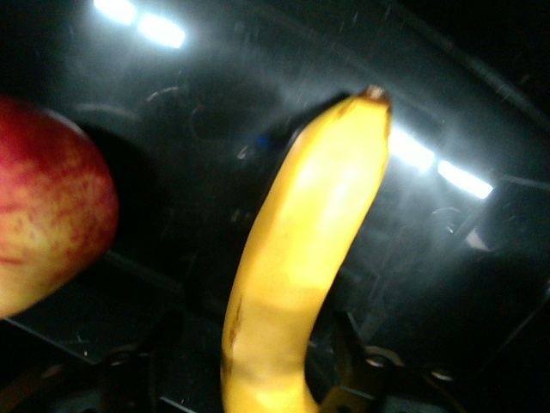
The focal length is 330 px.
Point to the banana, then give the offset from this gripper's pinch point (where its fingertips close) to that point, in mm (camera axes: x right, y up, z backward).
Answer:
(301,259), offset (18, 46, 53)

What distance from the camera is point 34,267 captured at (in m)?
0.094

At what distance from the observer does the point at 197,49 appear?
0.136 meters

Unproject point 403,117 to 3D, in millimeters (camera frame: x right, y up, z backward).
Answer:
(54, 40, -142)

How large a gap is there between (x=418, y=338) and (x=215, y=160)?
0.134 meters

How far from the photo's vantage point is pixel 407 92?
14.0cm

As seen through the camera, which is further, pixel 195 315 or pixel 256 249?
pixel 195 315

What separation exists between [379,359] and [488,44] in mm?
128

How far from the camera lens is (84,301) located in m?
0.165

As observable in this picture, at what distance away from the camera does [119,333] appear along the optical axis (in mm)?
169

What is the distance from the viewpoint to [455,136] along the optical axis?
0.144 metres

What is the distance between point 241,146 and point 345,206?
5.9cm

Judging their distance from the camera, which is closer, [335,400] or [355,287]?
[335,400]

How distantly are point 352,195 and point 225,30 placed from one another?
8.6 centimetres

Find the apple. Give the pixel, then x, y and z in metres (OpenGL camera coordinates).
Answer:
(47, 224), at (-0.065, -0.004, -0.094)

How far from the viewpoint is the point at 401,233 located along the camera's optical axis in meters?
0.155

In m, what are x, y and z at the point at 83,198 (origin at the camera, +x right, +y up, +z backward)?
(-0.062, 0.004, -0.106)

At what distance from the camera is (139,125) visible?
0.143 metres
